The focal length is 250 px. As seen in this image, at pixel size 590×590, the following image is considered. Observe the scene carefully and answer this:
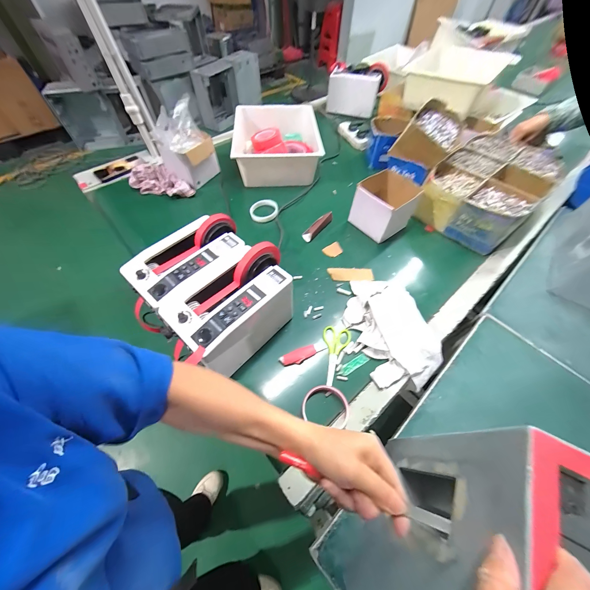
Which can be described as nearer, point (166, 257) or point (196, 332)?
point (196, 332)

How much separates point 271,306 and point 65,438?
30.6 cm

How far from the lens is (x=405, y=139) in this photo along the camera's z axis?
28.85 inches

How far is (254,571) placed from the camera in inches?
34.69

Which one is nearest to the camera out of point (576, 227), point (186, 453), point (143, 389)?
point (143, 389)

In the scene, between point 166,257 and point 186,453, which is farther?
point 186,453

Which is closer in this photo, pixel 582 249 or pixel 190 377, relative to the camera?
pixel 190 377

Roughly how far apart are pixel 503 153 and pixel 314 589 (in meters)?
1.611

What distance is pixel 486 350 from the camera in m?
0.542

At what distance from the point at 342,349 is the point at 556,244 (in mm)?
724

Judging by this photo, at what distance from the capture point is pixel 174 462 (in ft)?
3.609

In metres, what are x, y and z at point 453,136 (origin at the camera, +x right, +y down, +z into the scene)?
(0.456, -0.456, 0.715)

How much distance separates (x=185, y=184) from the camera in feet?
2.620

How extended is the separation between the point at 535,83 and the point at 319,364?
200.0 centimetres

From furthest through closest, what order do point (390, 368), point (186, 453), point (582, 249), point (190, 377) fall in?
point (186, 453), point (582, 249), point (390, 368), point (190, 377)

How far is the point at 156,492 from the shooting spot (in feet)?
1.486

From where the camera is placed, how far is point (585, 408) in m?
0.457

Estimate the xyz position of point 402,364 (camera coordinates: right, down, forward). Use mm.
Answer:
(216, 139, 499)

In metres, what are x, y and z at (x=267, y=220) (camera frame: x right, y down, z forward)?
(-0.084, -0.228, 0.753)

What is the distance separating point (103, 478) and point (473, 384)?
59.9cm

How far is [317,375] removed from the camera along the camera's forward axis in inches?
19.93

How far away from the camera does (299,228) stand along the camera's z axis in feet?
2.382

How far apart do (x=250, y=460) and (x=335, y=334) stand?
88.6 centimetres
